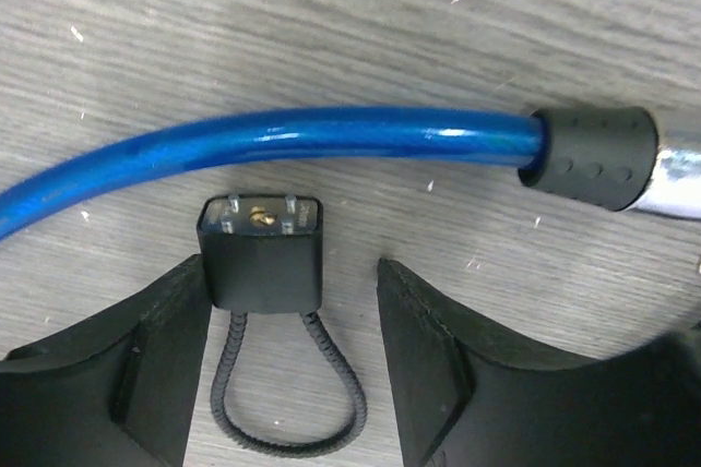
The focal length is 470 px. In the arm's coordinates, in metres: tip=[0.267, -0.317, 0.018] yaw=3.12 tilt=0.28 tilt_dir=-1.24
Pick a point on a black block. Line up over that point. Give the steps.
Black block: at (261, 254)
Where the gripper would land: (292, 264)
Error right in the image ~ -0.006 m
Error up in the image ~ 0.016 m
Image right, in the arm's axes = (cos(yaw), sin(yaw)) = (cos(3.12), sin(3.12)) = (-1.000, 0.022)
Image up, in the arm's axes = (-sin(yaw), cos(yaw)) = (-0.022, -1.000)
Move = error right * image right + error up * image up = -0.006 * (-1.000, 0.022) + 0.016 * (-0.022, -1.000) = (0.006, -0.016) m
Target = tip + move = (0.267, -0.317) + (0.006, -0.016) = (0.273, -0.333) m
Distance to move = sqrt(0.006**2 + (-0.016)**2) = 0.017 m
Lined up before moving (within 0.02 m)? 0.017 < 0.02, so yes
